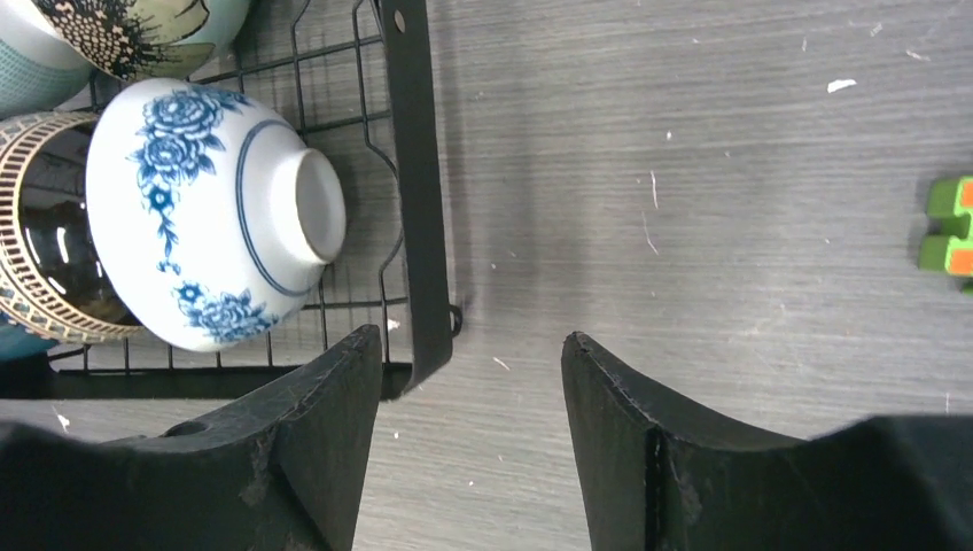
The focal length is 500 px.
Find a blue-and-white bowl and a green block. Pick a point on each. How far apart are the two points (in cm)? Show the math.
Blue-and-white bowl: at (208, 219), depth ≈ 17.4 cm
Green block: at (950, 224), depth ≈ 19.7 cm
Gap across the image ≈ 28.5 cm
Depth gap = 19.7 − 17.4 = 2.3 cm
Total distance = √(gap across the image² + depth gap²) = √(28.5² + 2.3²) = 28.6 cm
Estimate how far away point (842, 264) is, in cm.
21.2
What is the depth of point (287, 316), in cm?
22.0
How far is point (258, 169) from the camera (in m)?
0.188
